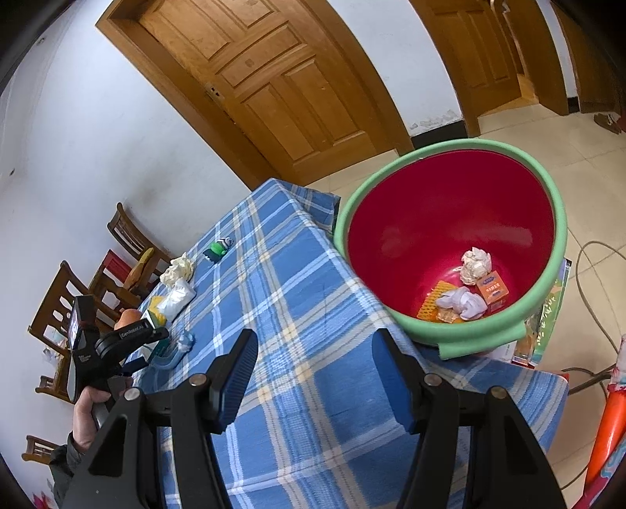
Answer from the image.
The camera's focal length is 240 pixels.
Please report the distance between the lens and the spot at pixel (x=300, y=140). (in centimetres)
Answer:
136.0 cm
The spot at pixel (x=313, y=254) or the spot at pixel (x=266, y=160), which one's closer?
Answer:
the spot at pixel (x=313, y=254)
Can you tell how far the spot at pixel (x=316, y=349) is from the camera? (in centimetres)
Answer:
16.6 cm
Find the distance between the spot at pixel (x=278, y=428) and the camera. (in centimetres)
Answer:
14.0 cm
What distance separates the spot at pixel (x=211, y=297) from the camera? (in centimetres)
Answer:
29.8 cm
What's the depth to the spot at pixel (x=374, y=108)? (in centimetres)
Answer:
113.3 cm
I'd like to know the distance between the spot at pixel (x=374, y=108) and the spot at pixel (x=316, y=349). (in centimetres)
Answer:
144.5 cm
